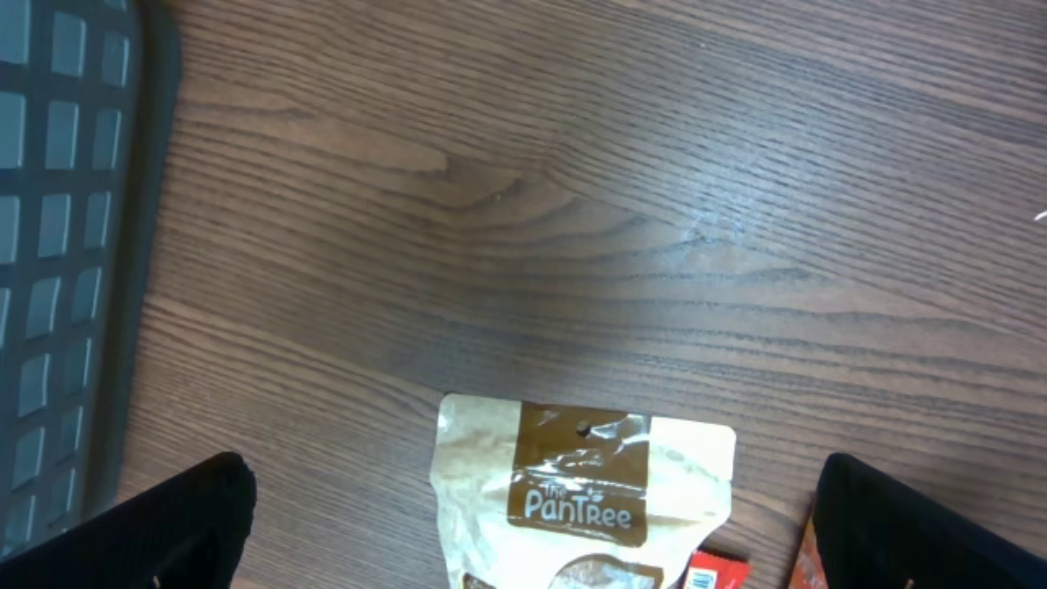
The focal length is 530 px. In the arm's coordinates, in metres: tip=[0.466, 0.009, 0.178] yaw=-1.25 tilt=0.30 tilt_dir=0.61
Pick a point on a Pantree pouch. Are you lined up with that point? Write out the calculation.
Pantree pouch: at (583, 491)
Where the gripper would land: (556, 303)
Error right in the picture ≈ 0.016 m
Error up in the picture ≈ -0.094 m
Picture right, in the arm's axes = (cos(yaw), sin(yaw)) = (cos(-1.25), sin(-1.25)) = (0.315, -0.949)
Picture up, in the arm's axes = (-sin(yaw), cos(yaw)) = (0.949, 0.315)
Move = error right * picture right + error up * picture up = 0.016 * (0.315, -0.949) + (-0.094) * (0.949, 0.315) = (-0.084, -0.045) m
Goal = tip + move = (0.466, 0.009) + (-0.084, -0.045) = (0.382, -0.036) m
Length of the move = sqrt((-0.084)^2 + (-0.045)^2) = 0.095 m
Lined up (within 0.02 m)? 0.095 >= 0.02, so no
